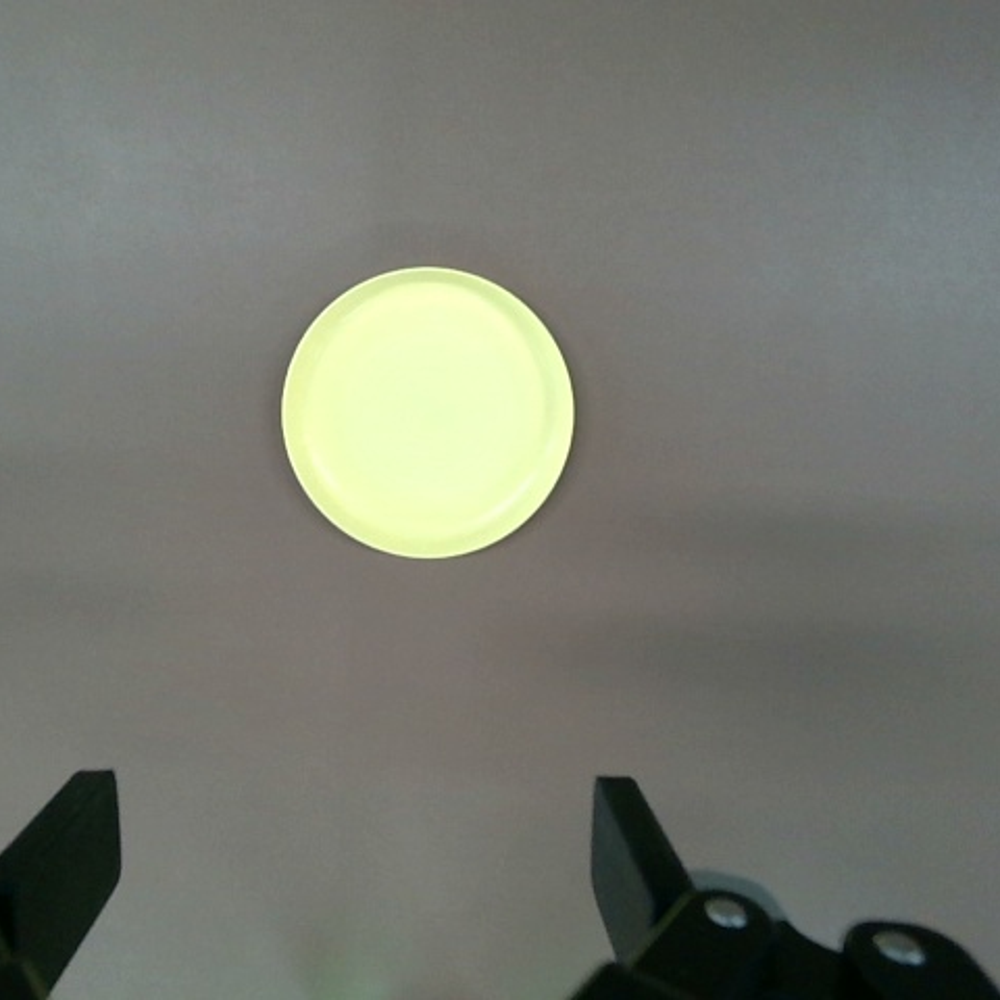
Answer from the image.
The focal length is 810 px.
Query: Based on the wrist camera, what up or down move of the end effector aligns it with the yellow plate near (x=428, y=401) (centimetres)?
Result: up: 8.4
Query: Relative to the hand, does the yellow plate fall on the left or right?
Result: right
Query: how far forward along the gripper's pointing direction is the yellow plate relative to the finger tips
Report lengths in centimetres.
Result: 37.4
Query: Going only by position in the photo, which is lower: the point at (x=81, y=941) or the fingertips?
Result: the point at (x=81, y=941)
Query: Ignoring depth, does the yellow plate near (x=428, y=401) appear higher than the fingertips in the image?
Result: yes
